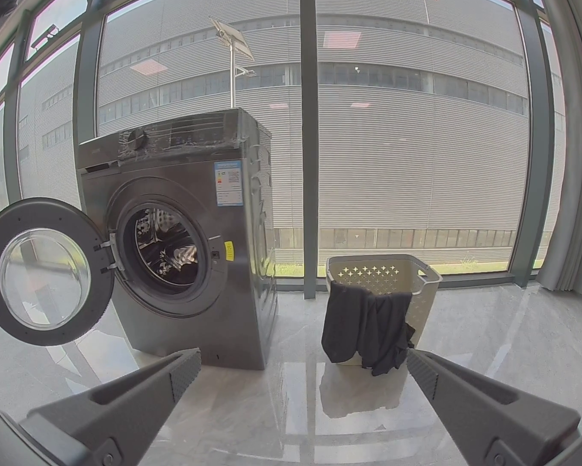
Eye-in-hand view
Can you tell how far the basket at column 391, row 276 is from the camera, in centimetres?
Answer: Its depth is about 88 cm.
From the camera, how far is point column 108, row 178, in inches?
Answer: It's 22 in away.
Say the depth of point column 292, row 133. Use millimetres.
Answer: Close to 1080 mm.
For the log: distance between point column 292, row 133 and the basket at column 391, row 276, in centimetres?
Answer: Around 83 cm, point to point.
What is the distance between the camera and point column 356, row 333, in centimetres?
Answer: Depth: 63 cm.
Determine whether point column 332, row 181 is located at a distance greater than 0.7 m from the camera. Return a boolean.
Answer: true
